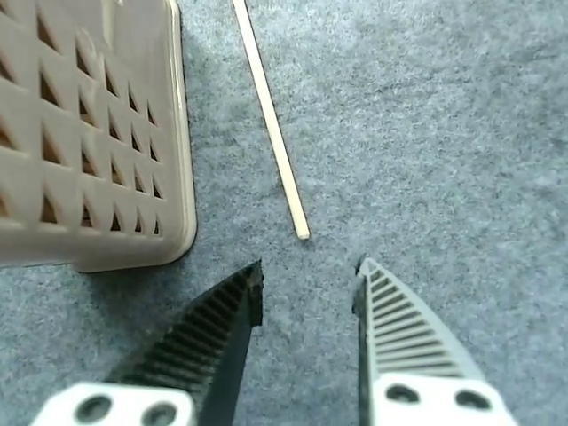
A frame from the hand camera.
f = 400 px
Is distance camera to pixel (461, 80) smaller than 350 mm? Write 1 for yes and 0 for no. 1
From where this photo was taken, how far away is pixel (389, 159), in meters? About 0.184 m.
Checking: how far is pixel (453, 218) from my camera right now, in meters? Roughly 0.178 m from the viewpoint.
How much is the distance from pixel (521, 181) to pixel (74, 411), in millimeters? Just about 182 mm.
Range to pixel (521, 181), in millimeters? Looks like 176 mm.
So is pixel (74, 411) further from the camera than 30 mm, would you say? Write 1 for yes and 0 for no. 1
